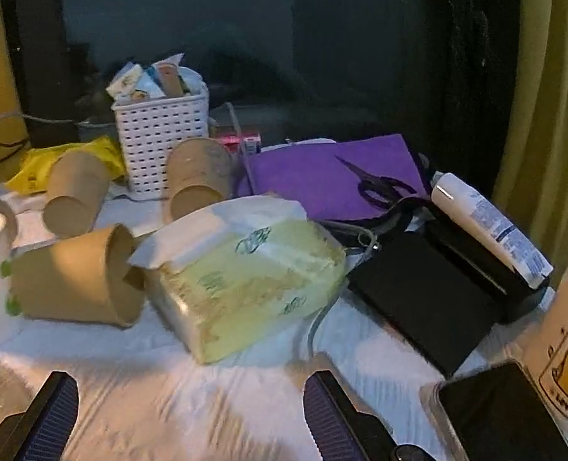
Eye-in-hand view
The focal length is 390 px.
<question>depth of the spot at (x=106, y=313)
Use inches. Number only.</question>
<answer>8.6</answer>
<question>the depth at the spot at (x=431, y=177) in inches? Number only.</question>
<answer>15.6</answer>
<question>Please compute the straight-line distance between the spot at (x=75, y=214) and the spot at (x=431, y=177). Use inches. Number only.</question>
<answer>14.4</answer>
